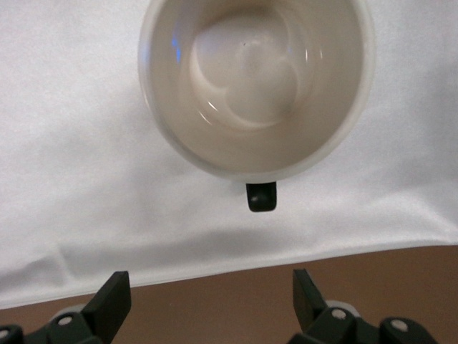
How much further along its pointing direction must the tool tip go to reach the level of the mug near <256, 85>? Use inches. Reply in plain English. The forward offset of the mug near <256, 85> from the gripper's fingertips along the tool axis is 1.6 in.
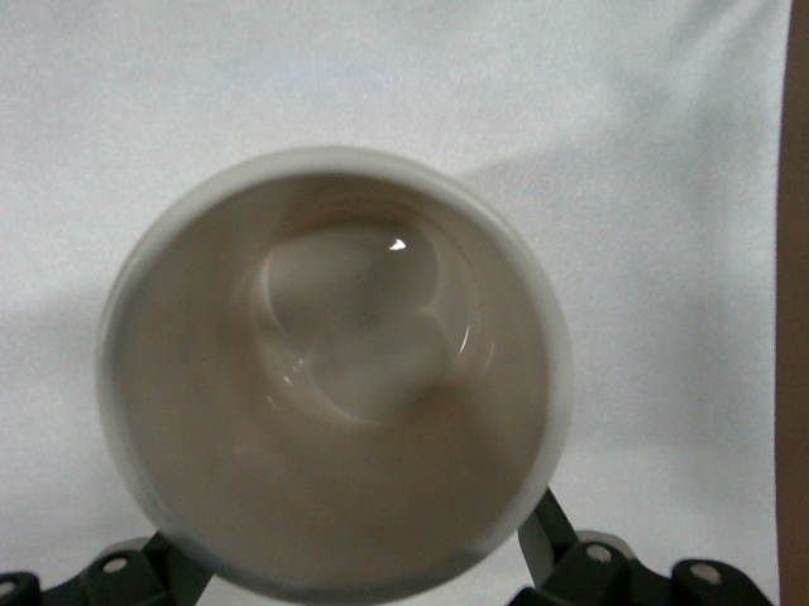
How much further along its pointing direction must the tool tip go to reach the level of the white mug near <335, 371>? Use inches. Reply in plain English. The forward offset of the white mug near <335, 371> from the gripper's fingertips along the tool axis is 0.7 in.
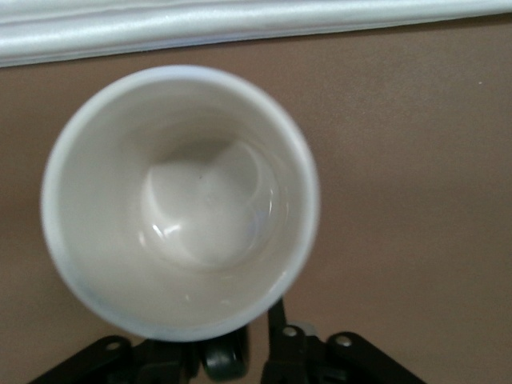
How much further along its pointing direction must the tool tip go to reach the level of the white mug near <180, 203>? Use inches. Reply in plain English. The forward offset of the white mug near <180, 203> from the gripper's fingertips along the tool axis is 0.9 in.
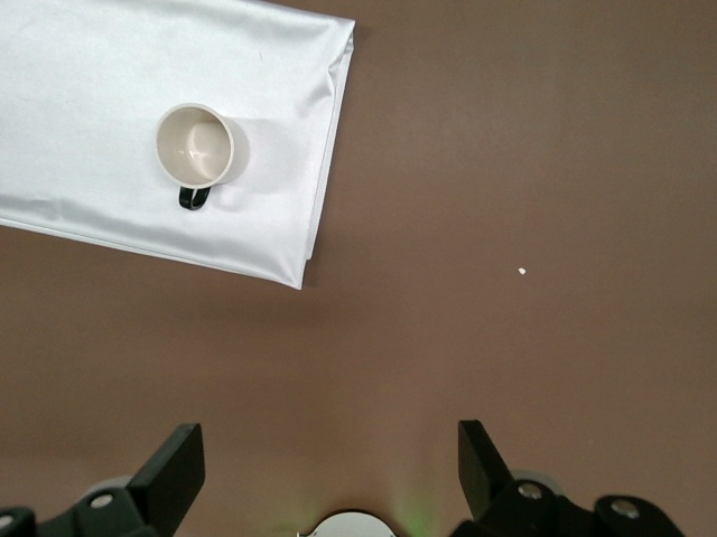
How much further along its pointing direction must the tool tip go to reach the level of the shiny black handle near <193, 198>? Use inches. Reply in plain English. The forward offset of the shiny black handle near <193, 198> from the gripper's fingertips along the tool axis is 15.4 in.
